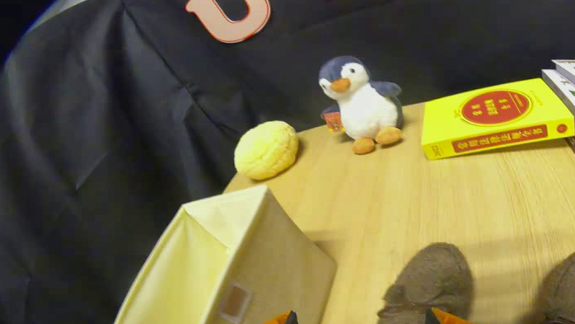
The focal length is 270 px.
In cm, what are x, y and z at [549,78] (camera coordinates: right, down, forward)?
(49.3, -23.6, 32.8)

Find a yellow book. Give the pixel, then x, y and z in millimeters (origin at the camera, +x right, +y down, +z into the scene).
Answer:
[493, 118], at (311, -96, 330)

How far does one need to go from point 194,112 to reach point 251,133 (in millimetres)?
521

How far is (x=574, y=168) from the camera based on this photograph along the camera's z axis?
21.6 cm

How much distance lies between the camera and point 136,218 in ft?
2.862

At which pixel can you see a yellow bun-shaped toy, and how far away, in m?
[266,148], 0.611 m

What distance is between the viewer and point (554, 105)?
257 millimetres

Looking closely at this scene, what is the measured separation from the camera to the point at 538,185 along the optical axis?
24.1cm

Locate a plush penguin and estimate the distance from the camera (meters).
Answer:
[360, 105], 0.499 meters

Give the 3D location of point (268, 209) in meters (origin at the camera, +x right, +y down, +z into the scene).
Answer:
(-0.020, 0.053, 0.265)

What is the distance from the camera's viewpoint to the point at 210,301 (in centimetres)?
18.4

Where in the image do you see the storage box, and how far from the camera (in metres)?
[228,278], 0.203 metres

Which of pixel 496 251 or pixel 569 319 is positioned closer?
pixel 569 319

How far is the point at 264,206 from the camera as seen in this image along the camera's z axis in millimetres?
261

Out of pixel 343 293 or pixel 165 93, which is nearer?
pixel 343 293

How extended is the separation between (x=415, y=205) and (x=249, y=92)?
78.7cm

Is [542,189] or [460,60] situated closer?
[542,189]

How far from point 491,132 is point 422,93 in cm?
35.2

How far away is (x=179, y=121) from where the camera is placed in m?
1.015

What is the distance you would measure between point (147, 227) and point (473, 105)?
106.4cm

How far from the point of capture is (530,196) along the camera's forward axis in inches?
9.35
